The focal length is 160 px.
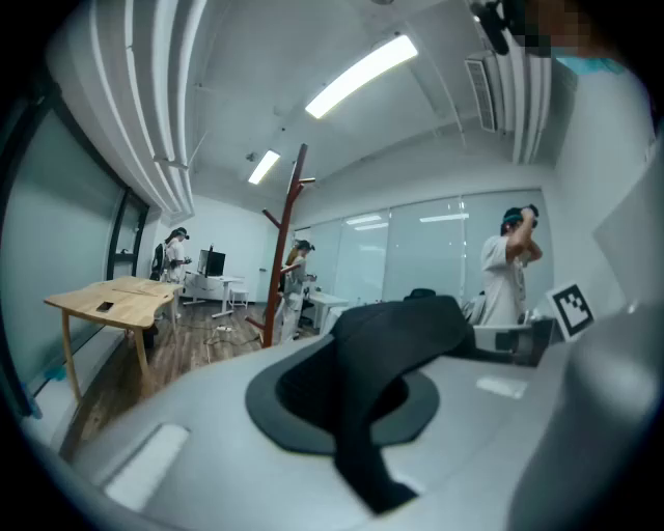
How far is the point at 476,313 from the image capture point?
1106mm

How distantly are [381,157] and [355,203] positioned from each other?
4.020 feet

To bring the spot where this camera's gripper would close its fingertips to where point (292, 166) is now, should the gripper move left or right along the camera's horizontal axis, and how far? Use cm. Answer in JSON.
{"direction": "left", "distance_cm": 102.0}

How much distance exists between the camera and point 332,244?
3.653 metres

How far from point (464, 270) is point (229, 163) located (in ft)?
17.493

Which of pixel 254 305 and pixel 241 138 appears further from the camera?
pixel 254 305

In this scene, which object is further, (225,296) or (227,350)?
(225,296)

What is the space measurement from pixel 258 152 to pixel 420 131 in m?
3.274

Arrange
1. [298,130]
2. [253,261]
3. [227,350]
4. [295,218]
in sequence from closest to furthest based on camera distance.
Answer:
[227,350] < [298,130] < [253,261] < [295,218]

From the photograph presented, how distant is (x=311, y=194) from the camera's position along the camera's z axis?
4.708 meters

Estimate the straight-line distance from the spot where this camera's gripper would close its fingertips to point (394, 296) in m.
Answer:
2.513

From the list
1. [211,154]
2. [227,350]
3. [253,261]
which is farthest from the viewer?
[253,261]

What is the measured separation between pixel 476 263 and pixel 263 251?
16.124ft

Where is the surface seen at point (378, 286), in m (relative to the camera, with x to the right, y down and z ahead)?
(0.765, 0.431, 2.613)

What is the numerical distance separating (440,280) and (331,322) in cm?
160.1

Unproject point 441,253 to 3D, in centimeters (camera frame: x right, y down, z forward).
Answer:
(154.5, -11.7, 198.9)

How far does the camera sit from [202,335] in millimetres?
1885

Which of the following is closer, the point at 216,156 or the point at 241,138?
the point at 241,138

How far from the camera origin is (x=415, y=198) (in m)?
2.401

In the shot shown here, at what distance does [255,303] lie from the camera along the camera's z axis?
432.1 cm

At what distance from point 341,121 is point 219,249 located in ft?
13.294

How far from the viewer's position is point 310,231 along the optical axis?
4411mm

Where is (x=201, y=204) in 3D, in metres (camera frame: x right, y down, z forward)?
(-3.457, -1.497, 3.266)

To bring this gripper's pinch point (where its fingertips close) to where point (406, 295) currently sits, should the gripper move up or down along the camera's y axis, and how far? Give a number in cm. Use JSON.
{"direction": "down", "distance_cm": 46.0}

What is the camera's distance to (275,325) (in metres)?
3.148

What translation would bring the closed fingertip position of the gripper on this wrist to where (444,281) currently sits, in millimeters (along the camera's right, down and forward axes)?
(1527, 223, 1789)

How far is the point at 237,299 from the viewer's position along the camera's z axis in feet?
12.930
